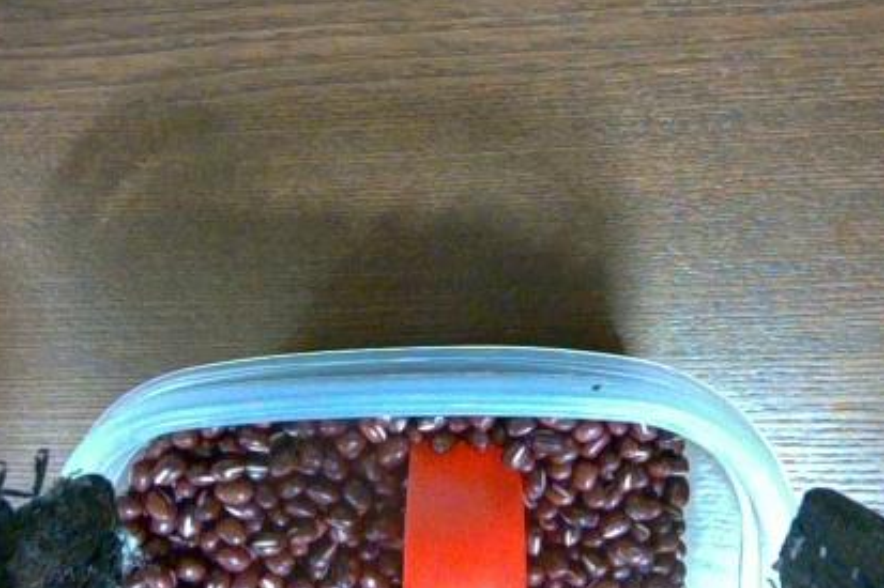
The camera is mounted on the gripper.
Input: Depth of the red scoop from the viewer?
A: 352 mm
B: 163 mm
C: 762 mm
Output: B
